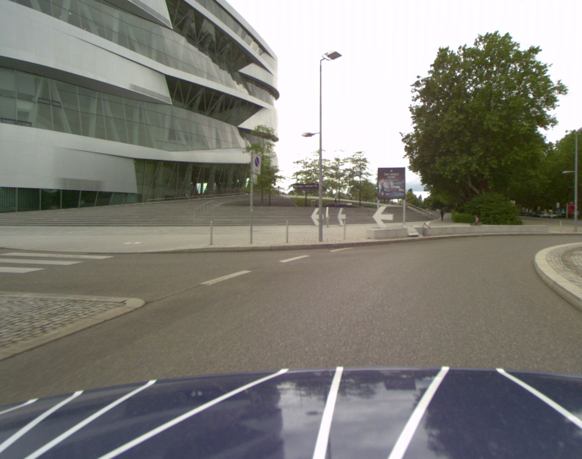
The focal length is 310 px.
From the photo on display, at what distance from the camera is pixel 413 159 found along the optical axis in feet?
132

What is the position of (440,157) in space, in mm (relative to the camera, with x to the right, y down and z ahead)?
(19126, -9172, 36516)

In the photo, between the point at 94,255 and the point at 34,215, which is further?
the point at 34,215

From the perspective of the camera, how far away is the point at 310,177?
50647 millimetres

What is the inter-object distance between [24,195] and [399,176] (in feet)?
152

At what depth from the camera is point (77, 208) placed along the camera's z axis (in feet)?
158

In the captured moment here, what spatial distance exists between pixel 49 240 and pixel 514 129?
125 ft

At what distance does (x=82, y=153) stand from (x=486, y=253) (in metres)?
53.4

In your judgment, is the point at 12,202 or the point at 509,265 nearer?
the point at 509,265

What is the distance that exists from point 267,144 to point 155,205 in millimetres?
18663

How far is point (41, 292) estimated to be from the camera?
744cm

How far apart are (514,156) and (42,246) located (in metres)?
38.1

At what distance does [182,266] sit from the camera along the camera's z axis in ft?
33.4

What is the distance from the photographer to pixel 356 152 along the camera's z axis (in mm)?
57023

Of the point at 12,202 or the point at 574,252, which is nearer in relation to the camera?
the point at 574,252

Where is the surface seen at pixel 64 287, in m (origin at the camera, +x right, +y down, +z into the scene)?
(-4.76, 1.23, 7.74)

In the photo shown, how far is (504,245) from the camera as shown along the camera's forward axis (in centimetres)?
1514

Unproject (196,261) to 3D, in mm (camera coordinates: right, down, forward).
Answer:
(-2882, 1001, 10751)

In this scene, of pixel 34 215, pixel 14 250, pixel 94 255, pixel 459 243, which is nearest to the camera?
pixel 94 255

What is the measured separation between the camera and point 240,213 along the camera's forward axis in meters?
39.7

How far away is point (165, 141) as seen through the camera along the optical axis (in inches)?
2316

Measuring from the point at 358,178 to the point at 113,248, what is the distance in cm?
5004

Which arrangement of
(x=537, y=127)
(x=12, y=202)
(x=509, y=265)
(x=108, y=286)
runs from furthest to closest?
(x=12, y=202) → (x=537, y=127) → (x=509, y=265) → (x=108, y=286)
